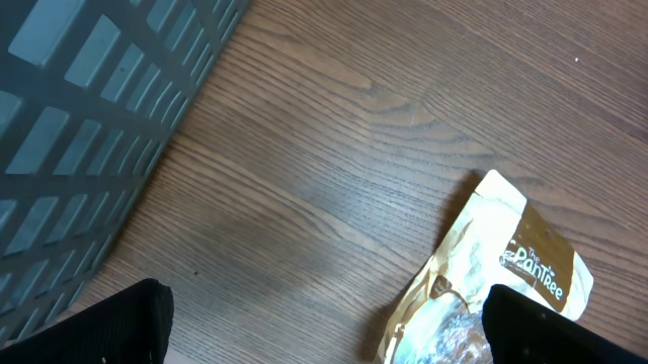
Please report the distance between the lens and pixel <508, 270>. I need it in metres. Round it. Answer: about 0.26 m
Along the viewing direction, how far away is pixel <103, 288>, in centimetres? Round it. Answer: about 27 cm
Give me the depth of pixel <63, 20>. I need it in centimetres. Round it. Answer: about 10 cm
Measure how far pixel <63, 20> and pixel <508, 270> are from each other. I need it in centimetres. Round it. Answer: about 30 cm
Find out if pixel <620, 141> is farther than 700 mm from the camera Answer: no
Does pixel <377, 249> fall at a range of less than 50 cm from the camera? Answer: yes
